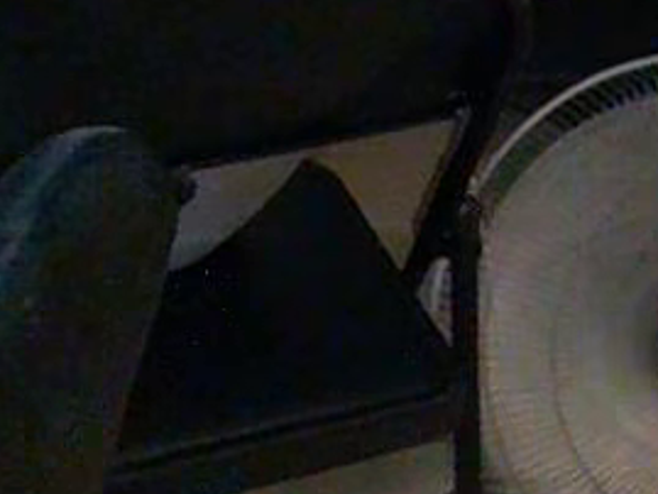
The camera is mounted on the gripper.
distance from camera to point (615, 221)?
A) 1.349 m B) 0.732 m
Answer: B
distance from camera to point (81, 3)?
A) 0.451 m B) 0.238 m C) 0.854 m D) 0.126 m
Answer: A
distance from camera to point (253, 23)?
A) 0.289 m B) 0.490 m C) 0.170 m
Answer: B
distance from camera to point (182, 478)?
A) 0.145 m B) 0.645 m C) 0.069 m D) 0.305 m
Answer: B
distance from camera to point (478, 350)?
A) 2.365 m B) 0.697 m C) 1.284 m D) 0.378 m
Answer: B
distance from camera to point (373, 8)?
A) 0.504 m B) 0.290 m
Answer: A
